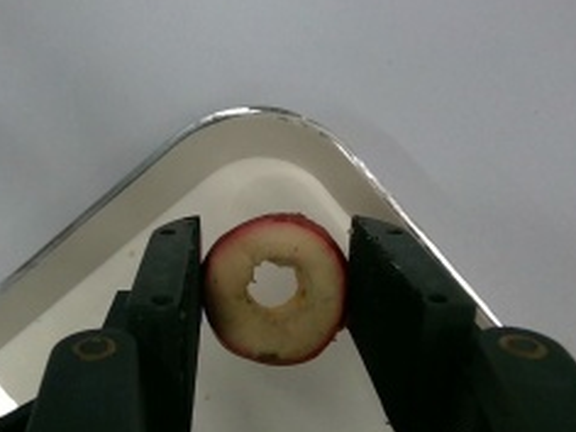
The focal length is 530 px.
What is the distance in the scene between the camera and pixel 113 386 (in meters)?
0.059

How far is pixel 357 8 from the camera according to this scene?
147 millimetres

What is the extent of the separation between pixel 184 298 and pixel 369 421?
0.080 metres

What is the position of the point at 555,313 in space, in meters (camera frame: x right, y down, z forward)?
(0.065, 0.024, 0.138)

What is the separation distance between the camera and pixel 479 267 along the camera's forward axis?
0.139m

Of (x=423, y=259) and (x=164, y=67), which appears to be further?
(x=164, y=67)

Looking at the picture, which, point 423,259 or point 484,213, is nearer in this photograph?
point 423,259

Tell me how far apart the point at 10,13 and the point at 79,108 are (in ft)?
0.124

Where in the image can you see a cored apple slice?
[277,291]

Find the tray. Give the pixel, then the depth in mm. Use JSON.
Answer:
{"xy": [84, 240], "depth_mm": 145}

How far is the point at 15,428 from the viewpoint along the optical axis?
0.196 feet

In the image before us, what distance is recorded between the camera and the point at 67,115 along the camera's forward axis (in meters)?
0.148

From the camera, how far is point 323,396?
0.445ft

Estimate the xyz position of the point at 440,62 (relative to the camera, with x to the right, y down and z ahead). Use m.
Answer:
(0.039, -0.040, 0.145)

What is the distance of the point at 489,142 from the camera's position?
142 millimetres

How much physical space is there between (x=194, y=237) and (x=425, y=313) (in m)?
0.043

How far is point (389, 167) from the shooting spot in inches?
5.62

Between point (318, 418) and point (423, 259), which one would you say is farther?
point (318, 418)

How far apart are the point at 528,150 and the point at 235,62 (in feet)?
0.262
